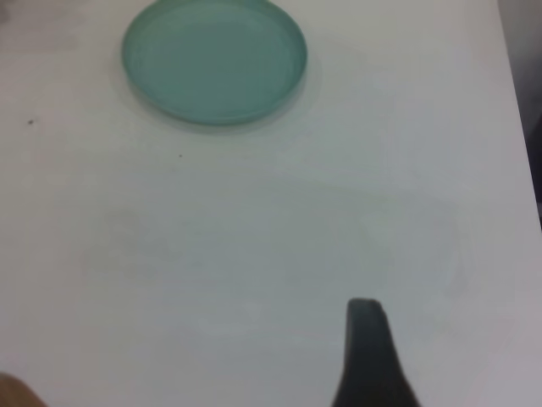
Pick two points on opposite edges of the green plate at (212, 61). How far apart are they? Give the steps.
Real size ≈ 20.4 cm
Edges: (123, 62), (306, 62)
Size in the image = 306 − 123 = 183 px
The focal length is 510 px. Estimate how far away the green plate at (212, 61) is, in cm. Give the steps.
Depth = focal length × real size / size in the image = 510 × 20.4 / 183 = 56.9 cm
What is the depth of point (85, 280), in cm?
45.4
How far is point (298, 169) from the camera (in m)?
0.528
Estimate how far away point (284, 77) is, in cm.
58.3
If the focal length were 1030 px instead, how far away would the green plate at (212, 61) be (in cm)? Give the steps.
Depth = focal length × real size / size in the image = 1030 × 20.4 / 183 = 114.8 cm
